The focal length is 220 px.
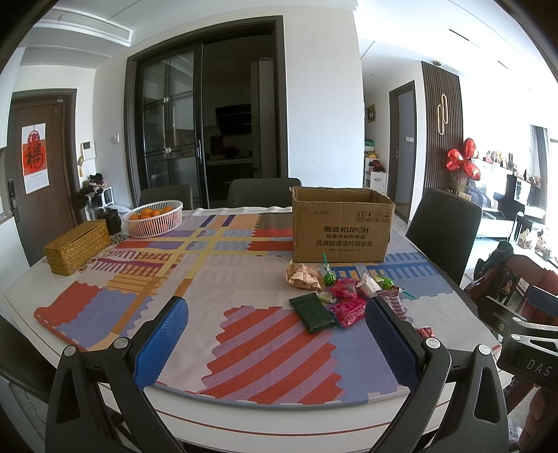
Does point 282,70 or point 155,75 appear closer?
point 282,70

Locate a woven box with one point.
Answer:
(76, 245)

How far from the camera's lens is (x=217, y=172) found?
11.488 ft

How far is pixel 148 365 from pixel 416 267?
0.556 metres

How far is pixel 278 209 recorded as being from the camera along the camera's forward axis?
910mm

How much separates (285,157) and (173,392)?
1581mm

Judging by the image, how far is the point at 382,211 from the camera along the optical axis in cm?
42.6

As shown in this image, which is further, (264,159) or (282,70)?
(264,159)

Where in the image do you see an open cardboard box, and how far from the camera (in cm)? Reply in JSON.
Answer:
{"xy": [342, 226], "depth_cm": 44.9}

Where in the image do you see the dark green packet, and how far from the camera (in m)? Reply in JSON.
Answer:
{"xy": [313, 313], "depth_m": 0.335}

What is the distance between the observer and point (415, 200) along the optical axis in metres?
2.426

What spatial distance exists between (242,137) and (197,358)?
12.159ft

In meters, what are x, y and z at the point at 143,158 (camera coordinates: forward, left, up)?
(1.712, 1.301, 0.772)

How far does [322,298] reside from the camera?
370 mm

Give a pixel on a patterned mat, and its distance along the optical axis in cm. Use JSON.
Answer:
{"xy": [139, 265], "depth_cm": 49.8}

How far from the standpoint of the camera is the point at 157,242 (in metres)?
0.631

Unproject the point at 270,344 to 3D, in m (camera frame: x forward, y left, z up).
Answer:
(0.289, 0.008, -0.159)

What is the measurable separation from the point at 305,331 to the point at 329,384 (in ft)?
0.334

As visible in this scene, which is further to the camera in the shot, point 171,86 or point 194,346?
point 171,86

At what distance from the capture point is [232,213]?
34.69 inches

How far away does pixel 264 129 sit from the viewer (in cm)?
165.0
